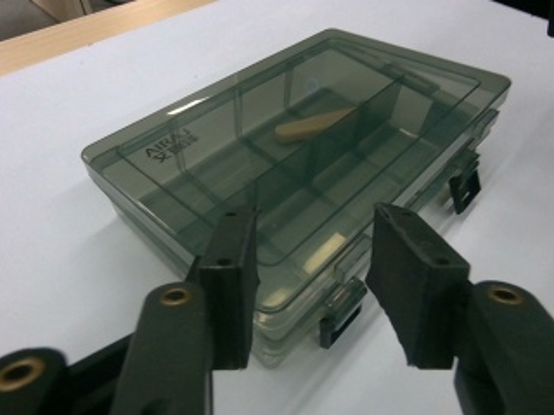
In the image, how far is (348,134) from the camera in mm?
240

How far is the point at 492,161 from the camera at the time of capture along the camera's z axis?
0.267m

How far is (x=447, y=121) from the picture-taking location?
247mm

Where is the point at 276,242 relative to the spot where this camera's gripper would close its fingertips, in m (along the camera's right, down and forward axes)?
(-0.013, 0.012, 0.097)

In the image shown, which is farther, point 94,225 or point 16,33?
point 16,33

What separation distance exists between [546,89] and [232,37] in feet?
0.956

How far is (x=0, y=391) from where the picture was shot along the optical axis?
0.053m

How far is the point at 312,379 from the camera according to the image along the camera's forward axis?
167 mm

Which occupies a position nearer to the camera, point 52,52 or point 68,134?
point 68,134

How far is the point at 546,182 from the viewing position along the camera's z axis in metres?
0.256

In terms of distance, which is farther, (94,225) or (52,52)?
(52,52)

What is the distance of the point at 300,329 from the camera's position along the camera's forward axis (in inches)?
5.65

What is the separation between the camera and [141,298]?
18.8 cm

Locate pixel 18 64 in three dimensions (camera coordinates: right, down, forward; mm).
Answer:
(-235, -130, 345)

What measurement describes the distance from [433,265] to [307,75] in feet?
0.781

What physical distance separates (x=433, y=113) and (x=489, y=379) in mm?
222

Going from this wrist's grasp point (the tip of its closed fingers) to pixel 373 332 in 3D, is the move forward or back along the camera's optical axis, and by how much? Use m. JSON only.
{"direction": "forward", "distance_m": 0.069}

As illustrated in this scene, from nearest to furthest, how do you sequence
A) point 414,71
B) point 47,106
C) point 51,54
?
point 414,71 < point 47,106 < point 51,54

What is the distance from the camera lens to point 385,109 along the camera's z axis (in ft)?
0.861

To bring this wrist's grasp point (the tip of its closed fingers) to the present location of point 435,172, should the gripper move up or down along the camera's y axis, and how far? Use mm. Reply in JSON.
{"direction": "up", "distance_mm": 26}

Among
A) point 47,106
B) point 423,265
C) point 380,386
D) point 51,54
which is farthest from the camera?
point 51,54

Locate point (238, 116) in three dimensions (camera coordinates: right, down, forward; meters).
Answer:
(-0.026, -0.061, 0.251)

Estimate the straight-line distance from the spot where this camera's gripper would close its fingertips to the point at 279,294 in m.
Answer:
0.086

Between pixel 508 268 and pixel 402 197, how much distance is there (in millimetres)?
87

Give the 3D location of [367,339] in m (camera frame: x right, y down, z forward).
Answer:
(0.044, 0.064, 0.180)

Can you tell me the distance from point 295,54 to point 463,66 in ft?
0.361

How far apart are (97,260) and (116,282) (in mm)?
18
